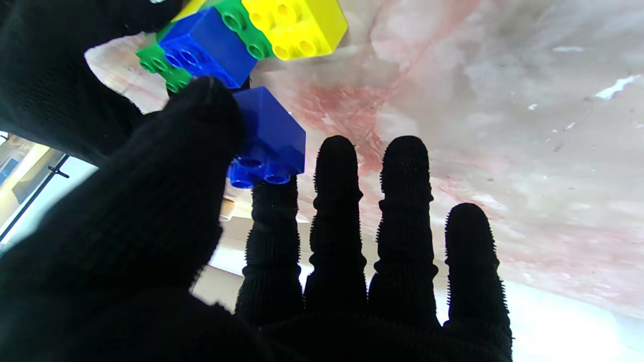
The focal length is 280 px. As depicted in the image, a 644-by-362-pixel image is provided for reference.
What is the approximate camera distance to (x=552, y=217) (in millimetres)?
205

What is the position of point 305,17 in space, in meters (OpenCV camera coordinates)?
(-0.008, -0.066, 0.107)

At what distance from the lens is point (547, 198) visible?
187mm

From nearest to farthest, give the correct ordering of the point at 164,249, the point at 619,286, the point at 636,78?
the point at 164,249 → the point at 636,78 → the point at 619,286

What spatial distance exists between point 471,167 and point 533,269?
21.9 cm

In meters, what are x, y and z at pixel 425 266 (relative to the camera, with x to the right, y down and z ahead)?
(0.040, 0.032, 0.110)

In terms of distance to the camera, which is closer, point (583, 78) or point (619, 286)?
point (583, 78)

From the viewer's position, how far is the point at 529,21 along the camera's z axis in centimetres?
9.9

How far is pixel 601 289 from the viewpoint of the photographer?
292 millimetres

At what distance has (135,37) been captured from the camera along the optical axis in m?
0.207

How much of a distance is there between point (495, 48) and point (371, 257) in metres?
0.412

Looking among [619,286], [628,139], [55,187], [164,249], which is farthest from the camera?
[55,187]

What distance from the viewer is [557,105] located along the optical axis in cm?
12.3

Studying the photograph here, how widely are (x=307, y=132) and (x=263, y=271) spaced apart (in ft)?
0.471

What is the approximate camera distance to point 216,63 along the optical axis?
0.414 feet

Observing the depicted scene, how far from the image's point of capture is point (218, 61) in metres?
0.126

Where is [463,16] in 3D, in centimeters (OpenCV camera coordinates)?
(5.3, -6.5, 10.6)

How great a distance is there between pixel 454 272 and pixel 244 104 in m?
0.112

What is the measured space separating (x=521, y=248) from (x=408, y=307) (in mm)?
244

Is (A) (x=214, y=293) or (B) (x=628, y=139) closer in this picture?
(B) (x=628, y=139)

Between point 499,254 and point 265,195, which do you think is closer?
point 265,195

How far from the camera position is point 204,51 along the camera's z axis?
121 mm

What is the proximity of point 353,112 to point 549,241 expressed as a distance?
0.211 meters
